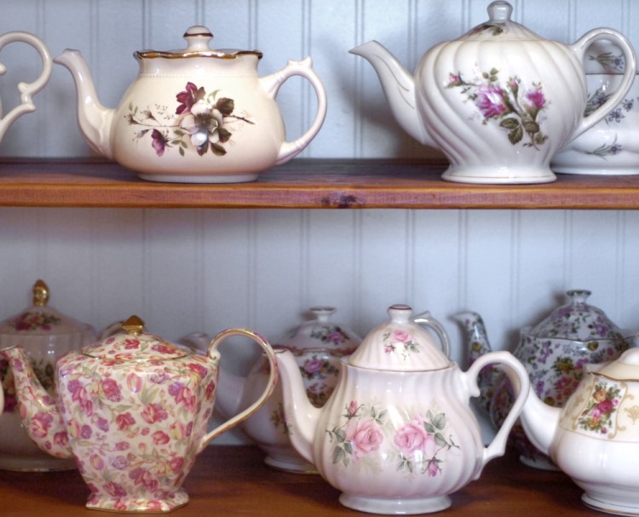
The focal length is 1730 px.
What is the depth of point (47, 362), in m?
1.652
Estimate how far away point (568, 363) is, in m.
1.663
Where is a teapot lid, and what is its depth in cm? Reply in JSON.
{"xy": [197, 48], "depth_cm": 150.7}
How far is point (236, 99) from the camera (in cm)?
148.2
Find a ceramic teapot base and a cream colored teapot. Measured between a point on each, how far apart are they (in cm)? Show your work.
Ceramic teapot base: pixel (199, 178), depth: about 149.4 cm
Cream colored teapot: pixel (194, 112), depth: about 147.1 cm
Difference in the image plane: about 5.5 cm
Depth difference = 149.4 - 147.1 = 2.3 cm
Total distance = sqrt(difference in the image plane^2 + depth difference^2) = sqrt(5.5^2 + 2.3^2) = 6.0 cm
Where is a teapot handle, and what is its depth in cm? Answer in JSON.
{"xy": [261, 398], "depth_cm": 157.5}
